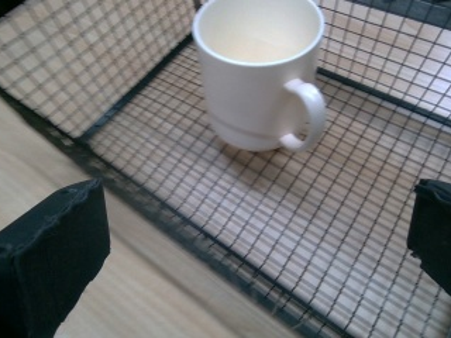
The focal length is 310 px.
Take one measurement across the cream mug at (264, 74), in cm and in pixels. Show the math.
Physical size ≈ 7.0 cm
Endpoints: (201, 76), (312, 74)
Size in the image = √((312 − 201)² + (76 − 74)²) = 111 px
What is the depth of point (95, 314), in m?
0.215
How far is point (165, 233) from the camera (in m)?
0.236
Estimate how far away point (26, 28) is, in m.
0.394
